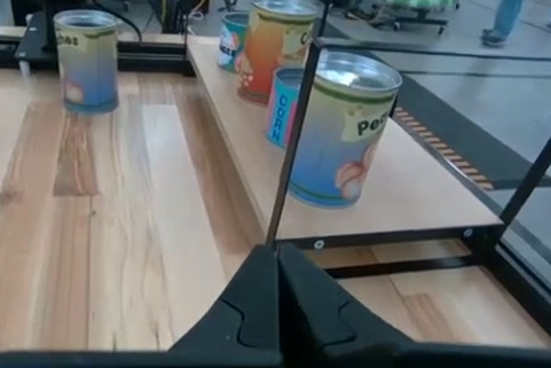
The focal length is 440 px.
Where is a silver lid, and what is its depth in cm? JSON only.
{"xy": [284, 6], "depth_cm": 43.7}
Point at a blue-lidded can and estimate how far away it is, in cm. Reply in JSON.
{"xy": [288, 75], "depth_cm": 40.0}
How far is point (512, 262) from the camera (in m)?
0.347
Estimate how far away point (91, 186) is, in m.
0.397
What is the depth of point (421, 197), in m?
0.364
